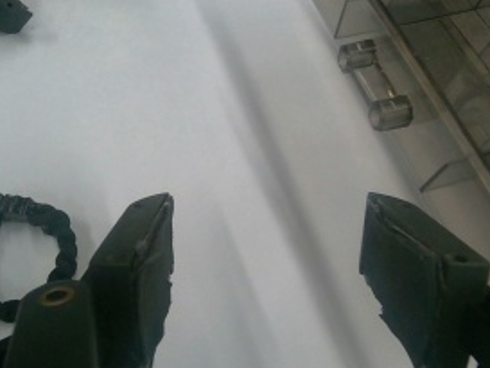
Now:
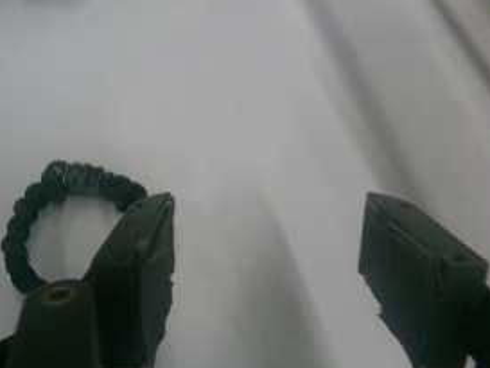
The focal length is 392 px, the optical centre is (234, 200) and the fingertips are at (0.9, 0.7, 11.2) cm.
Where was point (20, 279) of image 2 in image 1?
out of view
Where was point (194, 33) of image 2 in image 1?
[120, 77]
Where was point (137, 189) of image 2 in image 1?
[60, 215]
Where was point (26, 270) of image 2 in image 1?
out of view
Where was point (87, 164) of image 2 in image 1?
[16, 195]
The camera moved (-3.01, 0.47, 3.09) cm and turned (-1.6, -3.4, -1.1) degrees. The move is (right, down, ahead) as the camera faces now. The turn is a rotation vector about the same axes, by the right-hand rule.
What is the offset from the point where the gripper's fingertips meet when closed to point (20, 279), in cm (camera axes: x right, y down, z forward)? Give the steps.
In image 1: out of view, so can't triangulate
Estimated depth ≈ 12.7 cm
Right of the camera = (x − centre x) × depth / focal length = (20 − 234) × 12.7 / 392 = -6.9 cm
Down from the camera = (y − centre y) × depth / focal length = (279 − 200) × 12.7 / 392 = 2.6 cm
Offset = (right, down, depth) − fingertips = (-6.9, 2.6, 12.7) − (0.9, 0.7, 11.2) = (-7.8, 1.9, 1.5) cm
If I closed now, would that point be between the fingertips? no
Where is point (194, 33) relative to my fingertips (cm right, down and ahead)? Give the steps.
In image 1: (120, 77)
Lens distortion: small
With the camera's turn undone = (120, 77) rotated by (1.6, 3.4, 1.1) degrees = (146, 65)
Disparity in x = 146 − 194 = -48 px
Pixels from centre = 146 − 234 = -88 px
Depth = (focal length × move right − pixels from centre × move ahead) / disparity = (392 × (-3.01) − (-88) × 3.09) / (-48) = (-1179.92 − (-271.92)) / (-48) = -908 / (-48) = 18.9 cm
Right of the camera = (x − centre x) × depth / focal length = (194 − 234) × 18.9 / 392 = -1.9 cm
Down from the camera = (y − centre y) × depth / focal length = (33 − 200) × 18.9 / 392 = -8.1 cm
Offset = (right, down, depth) − fingertips = (-1.9, -8.1, 18.9) − (0.9, 0.7, 11.2) = (-2.8, -8.8, 7.7) cm
If I closed now, would that point be between the fingertips? no
